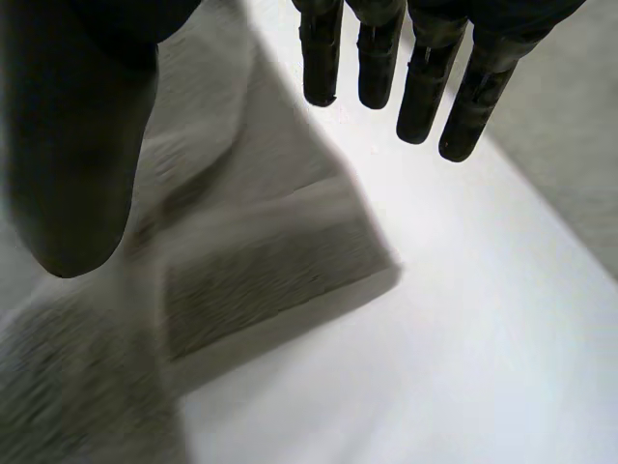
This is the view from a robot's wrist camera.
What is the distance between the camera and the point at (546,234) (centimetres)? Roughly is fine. Approx. 51 cm.
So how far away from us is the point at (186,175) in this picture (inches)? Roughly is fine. Approx. 10 in.
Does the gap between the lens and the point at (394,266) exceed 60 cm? No.
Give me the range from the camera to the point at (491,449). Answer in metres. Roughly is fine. Approx. 0.26 m.
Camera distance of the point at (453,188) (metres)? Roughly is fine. Approx. 0.44 m.
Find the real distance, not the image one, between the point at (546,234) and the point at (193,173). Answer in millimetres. Approx. 480 mm.
